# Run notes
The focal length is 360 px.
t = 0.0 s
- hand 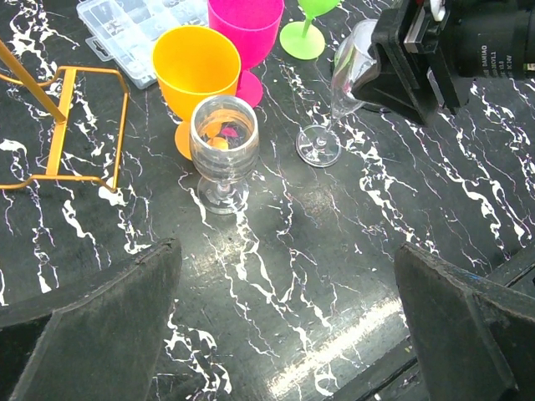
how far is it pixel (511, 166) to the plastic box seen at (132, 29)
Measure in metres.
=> 0.615 m.
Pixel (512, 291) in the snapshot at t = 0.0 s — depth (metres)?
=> 0.086 m.
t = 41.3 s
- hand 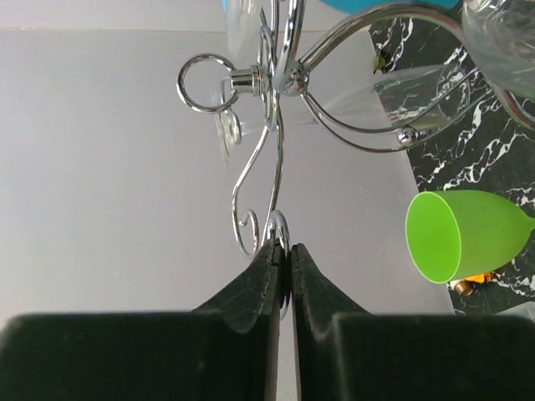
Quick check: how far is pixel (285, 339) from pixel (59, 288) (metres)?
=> 0.320 m.
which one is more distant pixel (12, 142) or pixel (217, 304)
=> Pixel (12, 142).
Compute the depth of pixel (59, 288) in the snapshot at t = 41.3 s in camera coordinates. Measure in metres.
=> 0.506 m.
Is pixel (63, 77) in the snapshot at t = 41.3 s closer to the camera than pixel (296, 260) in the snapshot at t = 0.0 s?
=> Nope.
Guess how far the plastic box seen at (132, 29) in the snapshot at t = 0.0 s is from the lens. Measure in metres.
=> 0.507 m.
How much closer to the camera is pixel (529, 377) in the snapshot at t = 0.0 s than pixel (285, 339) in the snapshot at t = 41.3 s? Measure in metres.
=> 0.450 m.
